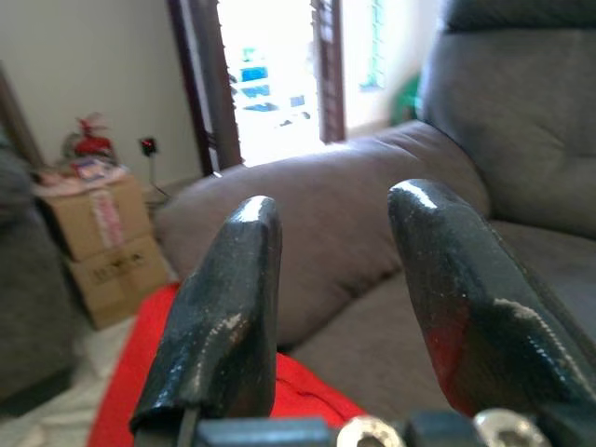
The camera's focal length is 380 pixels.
Compared with the point at x=335, y=303, is the point at x=234, y=285 closer to the camera?
Answer: Yes.
Compared with the point at x=339, y=368, is the point at x=439, y=71 closer to the camera?
Answer: No.
Compared with the point at x=286, y=176, is the point at x=162, y=349 closer to the camera?
Answer: Yes.
Looking at this photo, what's the depth of the point at x=359, y=253?
Answer: 51.2 cm.
